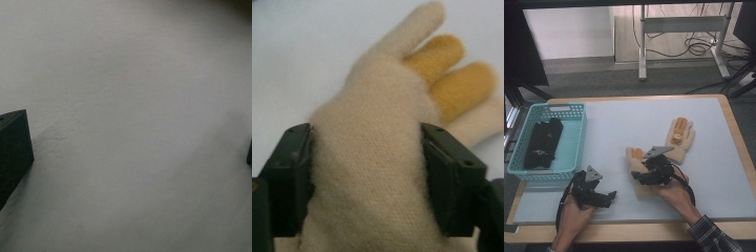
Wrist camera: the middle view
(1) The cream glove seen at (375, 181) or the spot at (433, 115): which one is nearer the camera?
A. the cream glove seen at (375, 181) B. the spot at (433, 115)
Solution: A.
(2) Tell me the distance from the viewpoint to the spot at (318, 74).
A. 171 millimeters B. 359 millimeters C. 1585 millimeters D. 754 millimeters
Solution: A.
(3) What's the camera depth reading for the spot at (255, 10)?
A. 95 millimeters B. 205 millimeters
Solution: B.
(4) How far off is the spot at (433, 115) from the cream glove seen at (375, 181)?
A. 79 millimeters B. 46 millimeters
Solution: B.
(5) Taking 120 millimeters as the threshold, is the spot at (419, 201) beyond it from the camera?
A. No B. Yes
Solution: A.
